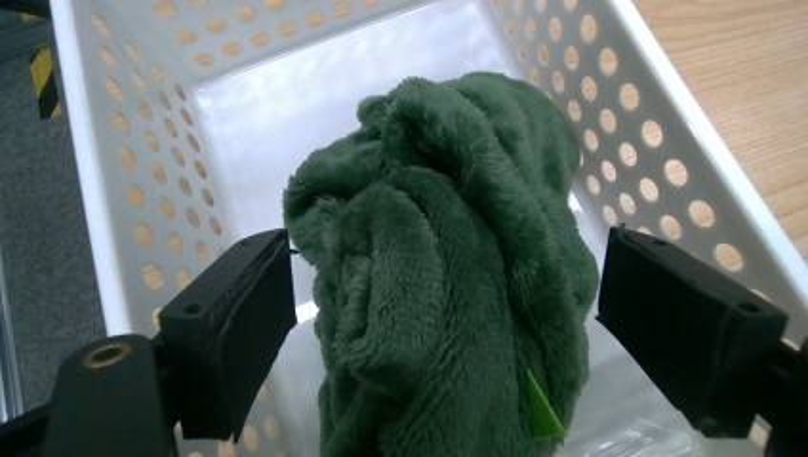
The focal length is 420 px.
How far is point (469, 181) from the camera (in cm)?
10.6
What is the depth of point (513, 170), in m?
0.11
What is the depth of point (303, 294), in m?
0.18
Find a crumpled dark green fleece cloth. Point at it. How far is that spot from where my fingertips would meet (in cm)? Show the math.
Where the fingertips would meet: pixel (439, 256), depth ≈ 11.4 cm
Crumpled dark green fleece cloth: pixel (448, 265), depth ≈ 9.0 cm
Ahead = object depth − fingertip depth = 9.0 − 11.4 = -2.4 cm
Right of the fingertips ≈ 0.0 cm
Down from the fingertips ≈ 0.1 cm
Straight-line distance = √(ahead² + right² + down²) = √((-2.4)² + 0.0² + 0.1²) = 2.4 cm
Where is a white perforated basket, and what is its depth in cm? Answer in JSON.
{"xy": [143, 172], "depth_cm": 14.2}
